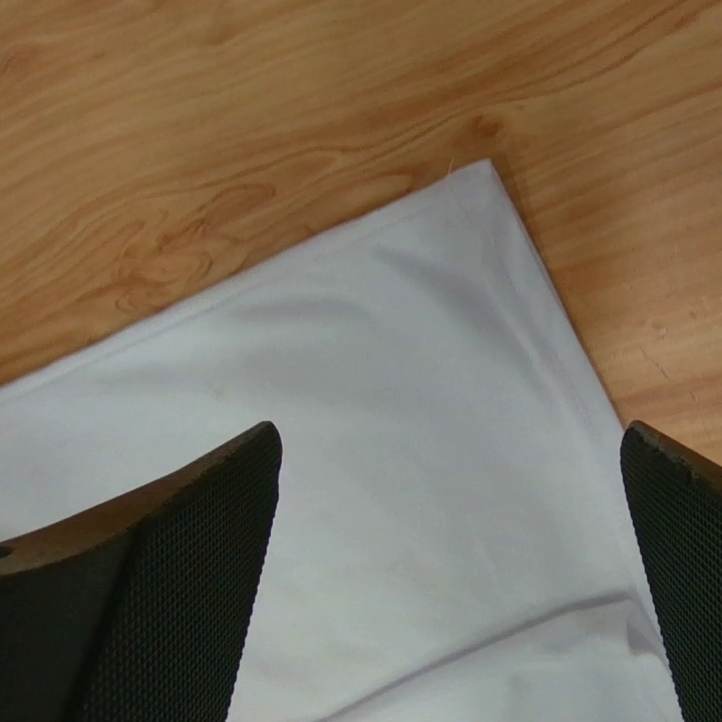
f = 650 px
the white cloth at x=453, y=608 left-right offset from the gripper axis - left by 0.1 cm
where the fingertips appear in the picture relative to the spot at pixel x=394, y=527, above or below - above
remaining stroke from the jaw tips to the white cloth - 1.2 cm
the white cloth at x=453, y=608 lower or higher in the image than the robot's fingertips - lower
